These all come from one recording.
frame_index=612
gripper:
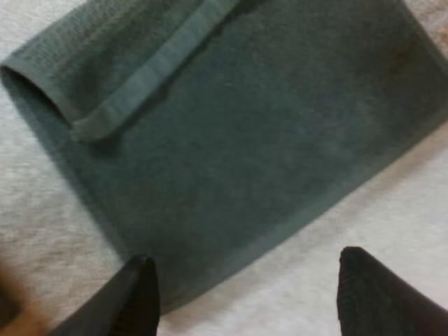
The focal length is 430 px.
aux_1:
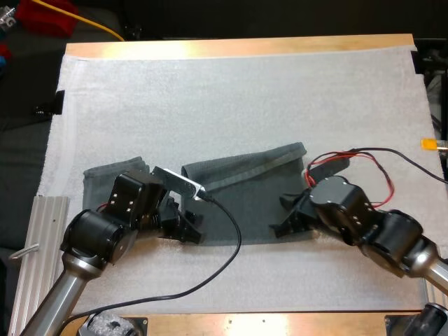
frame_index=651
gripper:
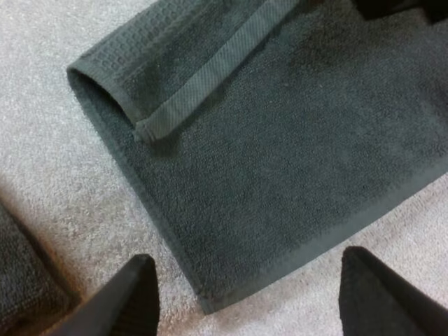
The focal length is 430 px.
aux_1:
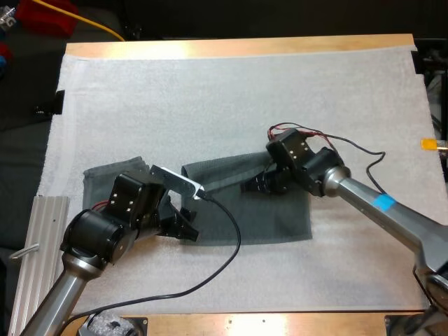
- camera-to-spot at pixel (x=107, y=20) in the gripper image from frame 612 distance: 29.9 centimeters
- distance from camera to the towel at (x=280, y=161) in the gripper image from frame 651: 29.6 centimeters
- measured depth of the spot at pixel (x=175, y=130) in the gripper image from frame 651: 29.4 centimeters
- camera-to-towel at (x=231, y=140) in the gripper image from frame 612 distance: 30.0 centimeters
